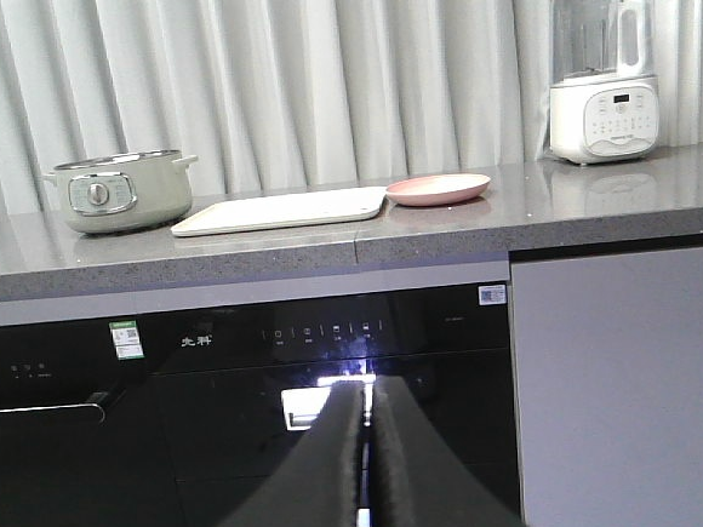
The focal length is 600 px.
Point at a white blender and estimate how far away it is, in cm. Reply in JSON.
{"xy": [605, 81], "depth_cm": 121.7}
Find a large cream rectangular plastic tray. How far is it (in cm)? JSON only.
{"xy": [341, 211], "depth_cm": 109.8}
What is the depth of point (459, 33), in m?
1.414
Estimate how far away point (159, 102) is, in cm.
152.5
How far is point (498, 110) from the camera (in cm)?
143.4
